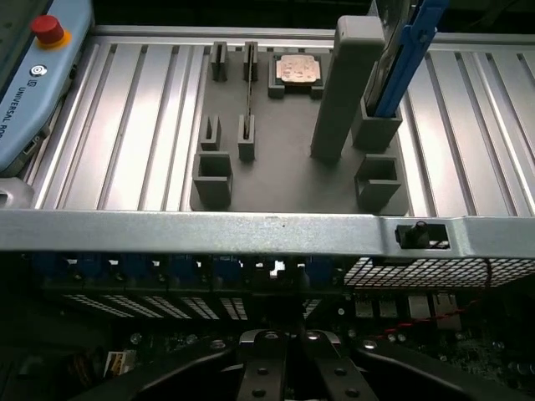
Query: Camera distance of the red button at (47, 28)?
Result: About 0.349 m from the camera.
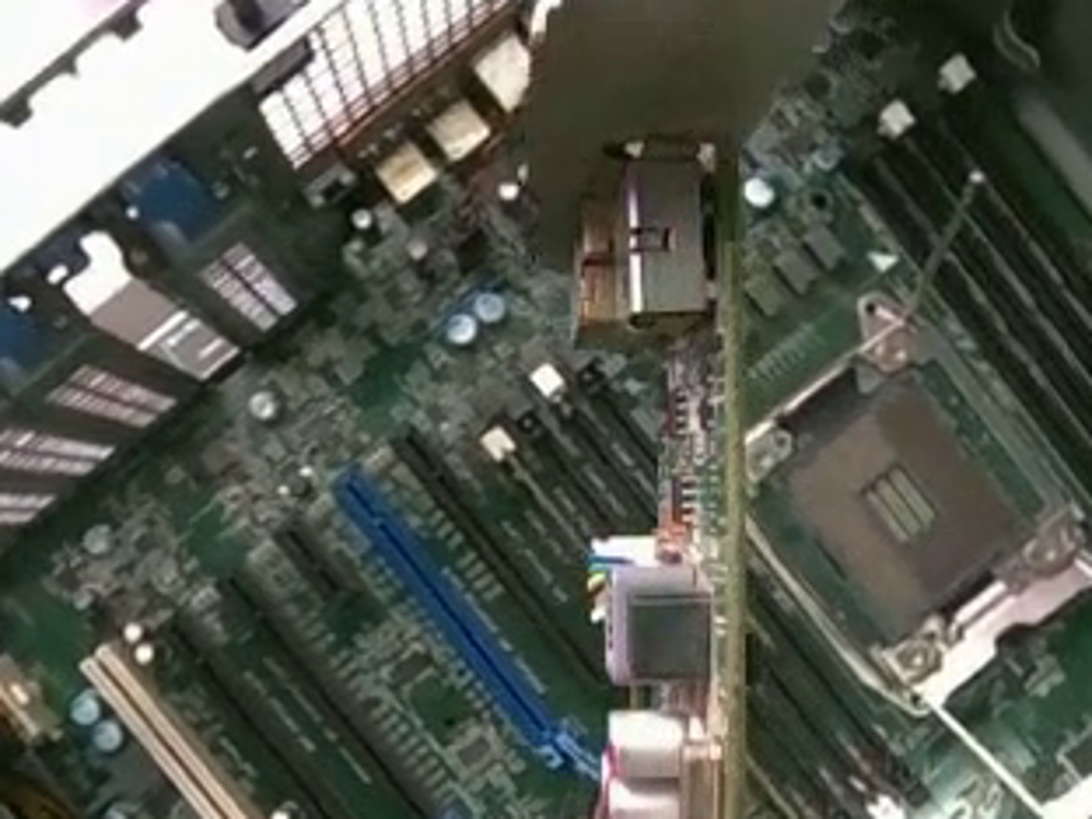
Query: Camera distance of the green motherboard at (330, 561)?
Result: About 0.375 m from the camera.
